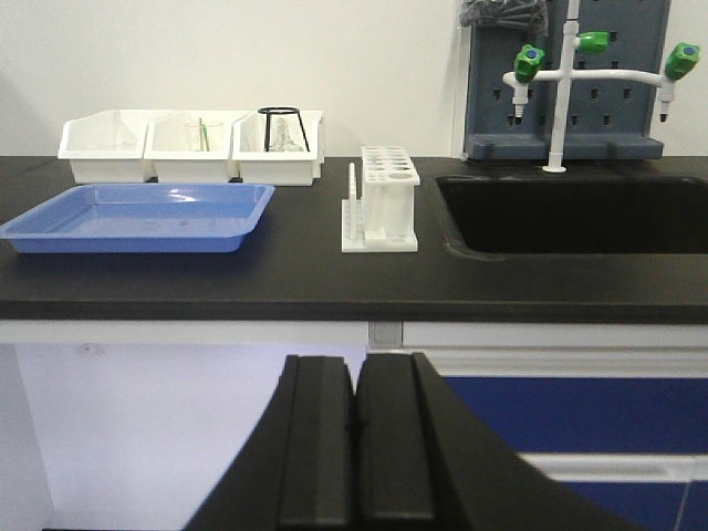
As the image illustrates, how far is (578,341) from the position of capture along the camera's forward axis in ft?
1.957

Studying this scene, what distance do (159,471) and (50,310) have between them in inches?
26.84

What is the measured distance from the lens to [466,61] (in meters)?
1.181

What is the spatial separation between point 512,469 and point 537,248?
107.8 cm

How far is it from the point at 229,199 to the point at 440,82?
569 millimetres

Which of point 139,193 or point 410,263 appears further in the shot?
point 139,193

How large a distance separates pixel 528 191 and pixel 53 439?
1.066 m

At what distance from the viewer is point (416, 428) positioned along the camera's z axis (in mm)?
96

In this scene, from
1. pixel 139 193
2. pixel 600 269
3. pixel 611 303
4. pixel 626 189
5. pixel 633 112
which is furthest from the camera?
pixel 633 112

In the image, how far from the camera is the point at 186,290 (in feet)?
2.009

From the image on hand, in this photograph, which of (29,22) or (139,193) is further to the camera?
(29,22)

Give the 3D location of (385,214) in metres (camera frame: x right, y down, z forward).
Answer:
(0.040, -0.048, 0.712)

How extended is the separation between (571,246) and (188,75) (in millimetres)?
887

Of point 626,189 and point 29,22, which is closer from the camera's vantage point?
point 626,189

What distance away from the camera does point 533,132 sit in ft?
3.950

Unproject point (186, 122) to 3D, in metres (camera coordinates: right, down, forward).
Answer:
(-0.353, -0.271, 1.163)

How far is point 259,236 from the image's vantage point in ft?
2.513

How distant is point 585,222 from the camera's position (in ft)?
3.540

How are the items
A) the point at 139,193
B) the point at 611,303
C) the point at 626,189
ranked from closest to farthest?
the point at 611,303 → the point at 139,193 → the point at 626,189

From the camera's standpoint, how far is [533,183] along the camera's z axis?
1.059 m

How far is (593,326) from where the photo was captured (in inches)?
23.13

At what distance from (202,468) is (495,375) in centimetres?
76.1

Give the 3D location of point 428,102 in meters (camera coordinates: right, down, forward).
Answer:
(0.164, -0.329, 1.221)
